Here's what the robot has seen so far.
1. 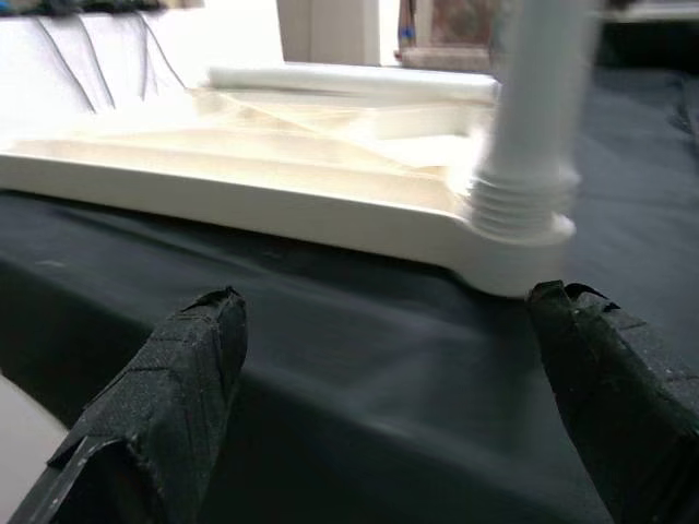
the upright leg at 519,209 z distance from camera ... 187 mm
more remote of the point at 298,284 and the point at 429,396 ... The point at 298,284
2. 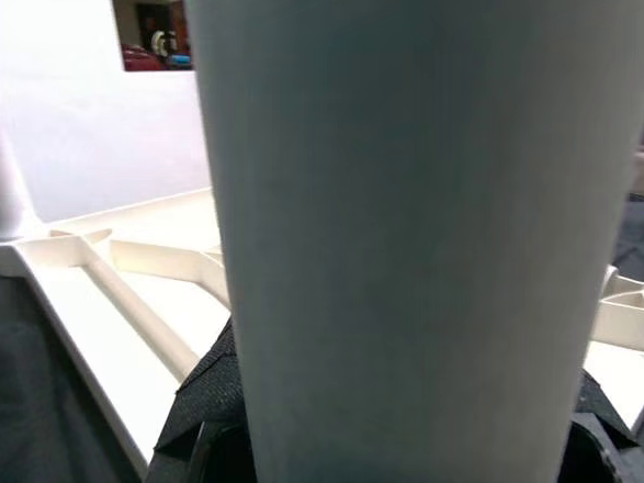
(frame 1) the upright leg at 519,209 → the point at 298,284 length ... 102 mm
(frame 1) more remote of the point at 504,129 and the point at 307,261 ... The point at 307,261
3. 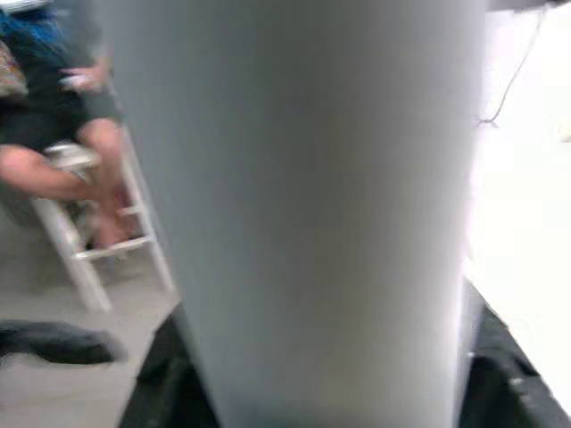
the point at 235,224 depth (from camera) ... 51 mm
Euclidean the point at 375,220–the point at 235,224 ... 20 mm
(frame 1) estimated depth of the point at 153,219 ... 279 mm
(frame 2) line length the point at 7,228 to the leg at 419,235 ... 462 mm
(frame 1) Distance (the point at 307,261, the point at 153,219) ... 122 mm
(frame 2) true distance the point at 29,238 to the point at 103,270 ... 108 mm
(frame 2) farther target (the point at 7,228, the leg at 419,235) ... The point at 7,228
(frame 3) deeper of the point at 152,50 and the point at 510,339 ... The point at 510,339
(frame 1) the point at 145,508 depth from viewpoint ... 62 mm
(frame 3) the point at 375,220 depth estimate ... 50 mm
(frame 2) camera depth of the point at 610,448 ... 61 mm
